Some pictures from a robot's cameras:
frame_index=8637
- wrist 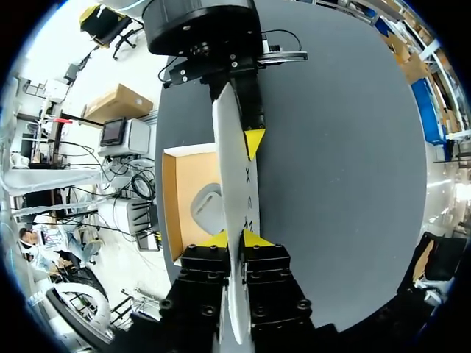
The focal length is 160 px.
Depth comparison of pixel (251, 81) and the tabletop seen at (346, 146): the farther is the tabletop seen at (346, 146).
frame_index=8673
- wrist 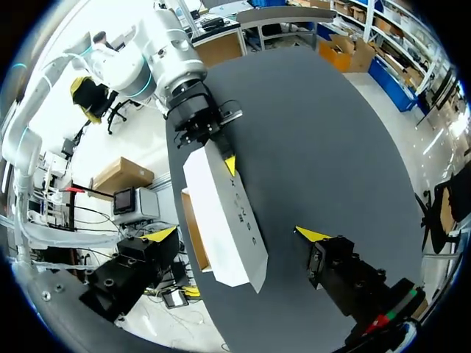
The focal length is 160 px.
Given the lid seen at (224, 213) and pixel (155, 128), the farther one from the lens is pixel (155, 128).
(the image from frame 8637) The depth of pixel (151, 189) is 97 cm.
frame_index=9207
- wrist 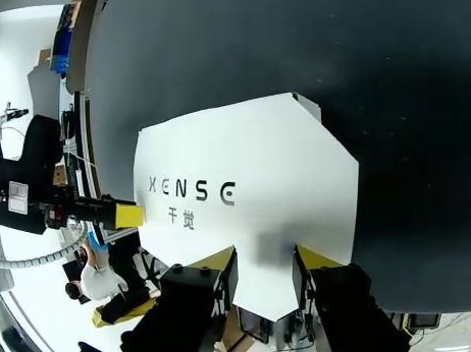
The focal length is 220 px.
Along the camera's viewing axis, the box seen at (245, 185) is 14 cm out.
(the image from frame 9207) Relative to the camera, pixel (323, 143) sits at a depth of 11 cm.
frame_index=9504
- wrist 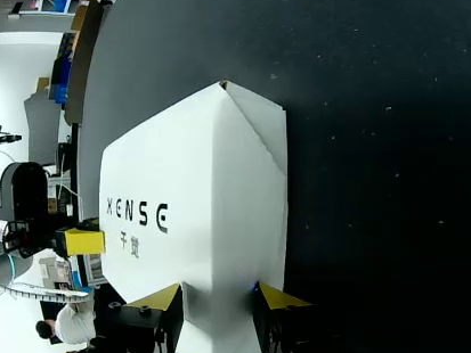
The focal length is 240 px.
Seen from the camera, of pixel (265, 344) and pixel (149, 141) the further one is pixel (149, 141).
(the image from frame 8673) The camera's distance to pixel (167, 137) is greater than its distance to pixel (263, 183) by 11 cm.
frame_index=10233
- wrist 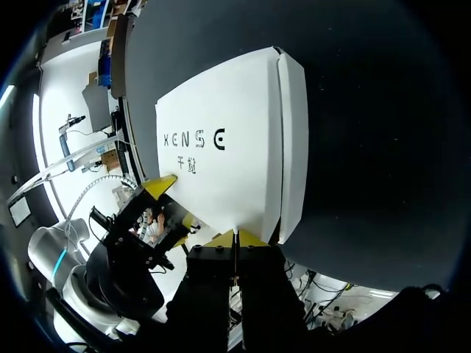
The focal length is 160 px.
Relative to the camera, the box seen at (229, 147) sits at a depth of 9 cm.
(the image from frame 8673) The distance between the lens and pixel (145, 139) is 157 cm.
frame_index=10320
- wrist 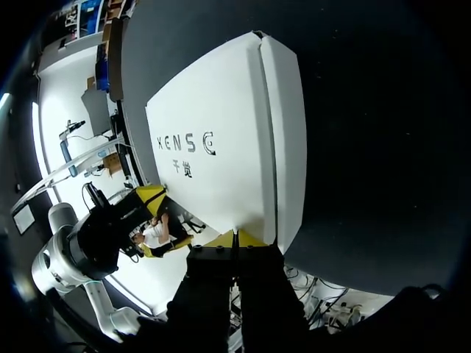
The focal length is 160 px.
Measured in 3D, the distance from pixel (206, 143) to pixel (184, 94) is 4 cm.
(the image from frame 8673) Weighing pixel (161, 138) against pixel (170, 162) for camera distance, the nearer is pixel (170, 162).
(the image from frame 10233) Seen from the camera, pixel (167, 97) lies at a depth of 14 cm.
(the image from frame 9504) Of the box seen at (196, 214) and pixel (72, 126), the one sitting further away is pixel (72, 126).
